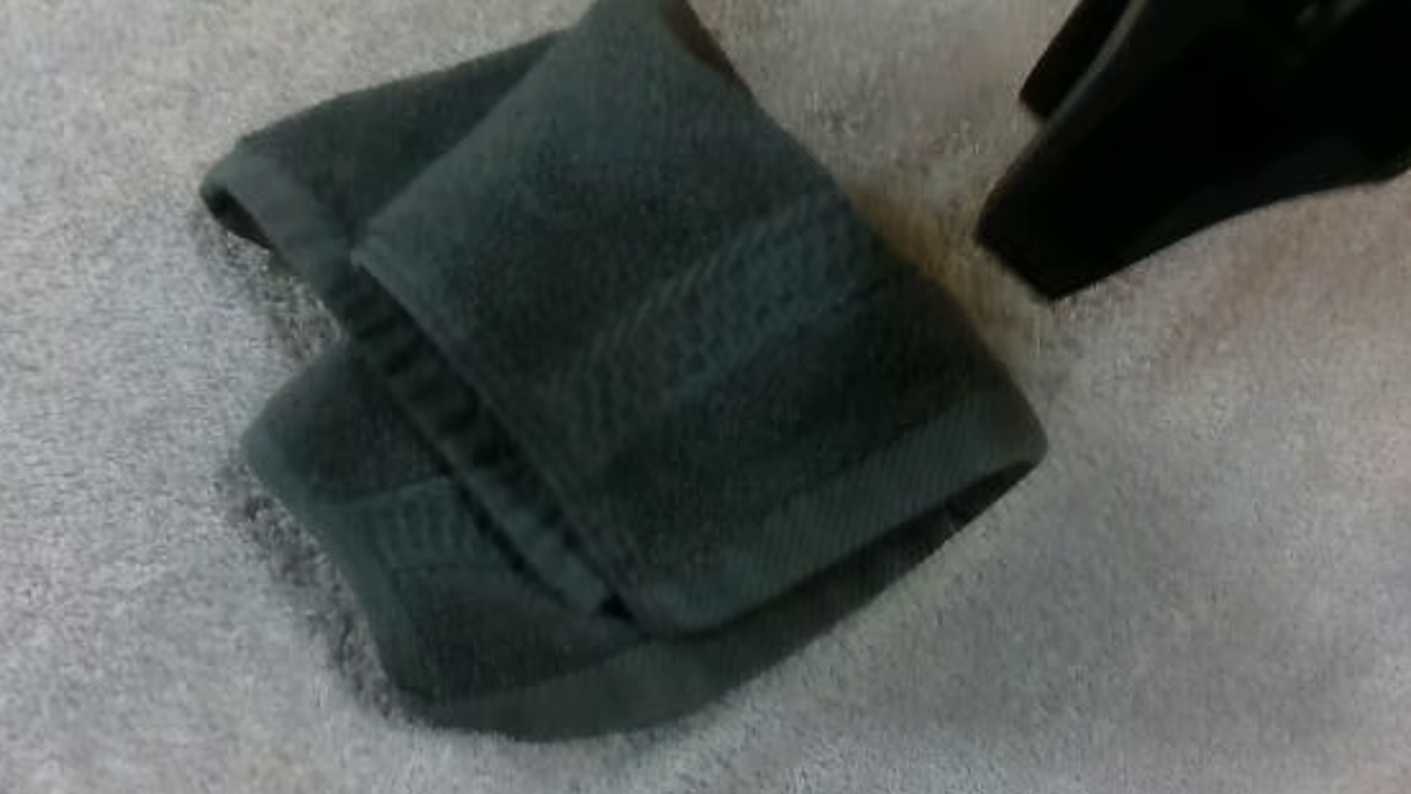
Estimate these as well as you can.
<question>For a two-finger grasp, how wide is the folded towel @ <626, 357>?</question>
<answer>143 millimeters</answer>
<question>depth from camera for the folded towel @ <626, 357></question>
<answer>340 millimeters</answer>
